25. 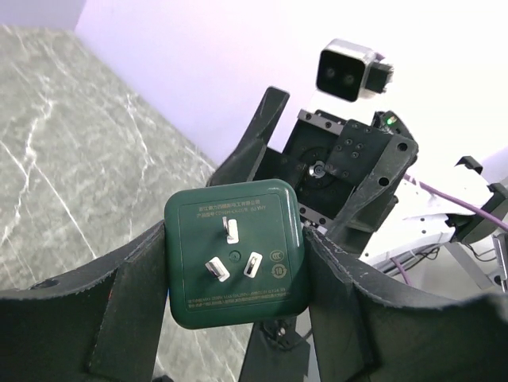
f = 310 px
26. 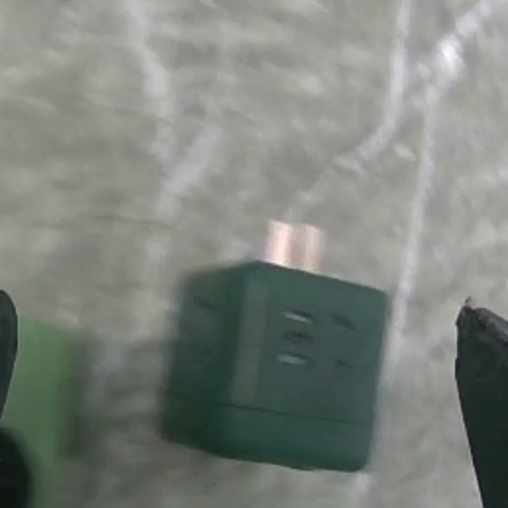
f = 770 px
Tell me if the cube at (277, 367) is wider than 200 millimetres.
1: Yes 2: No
2: No
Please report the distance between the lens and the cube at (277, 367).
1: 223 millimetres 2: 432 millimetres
1: 223 millimetres
